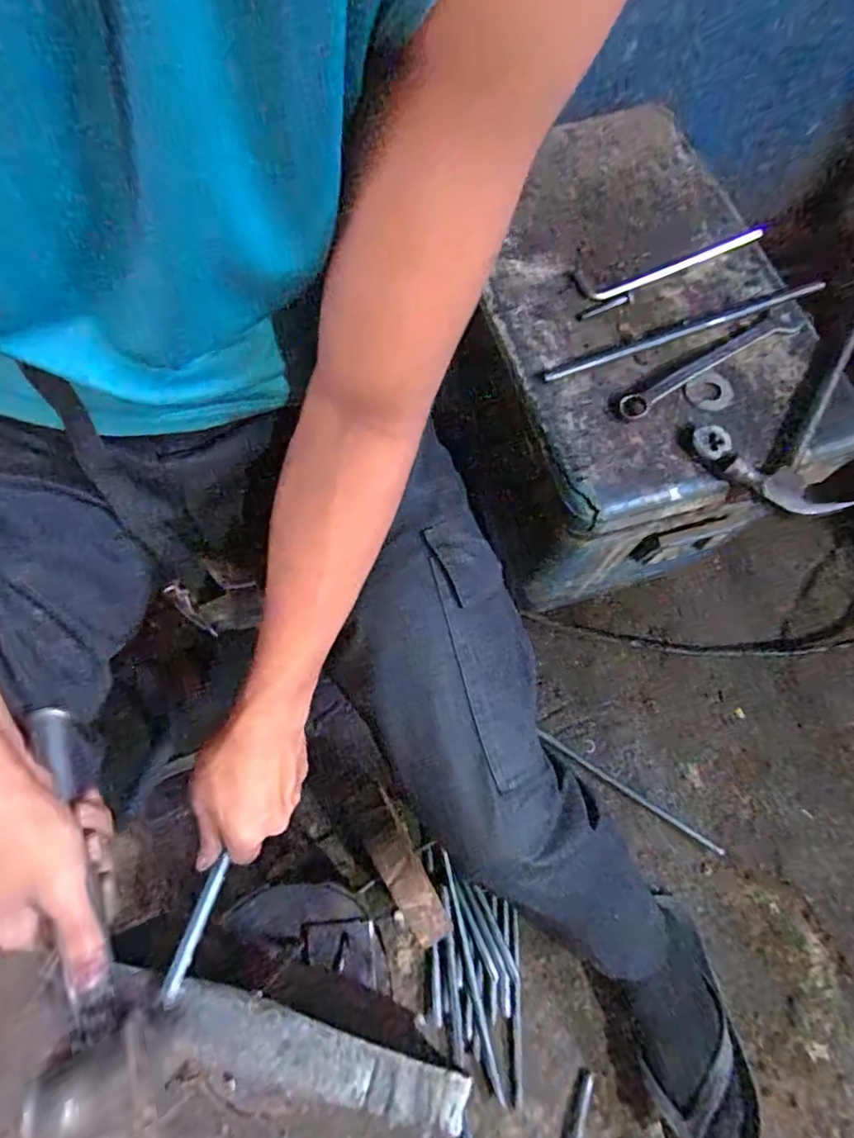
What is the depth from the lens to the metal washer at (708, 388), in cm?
57.3
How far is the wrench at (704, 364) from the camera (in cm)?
57.5
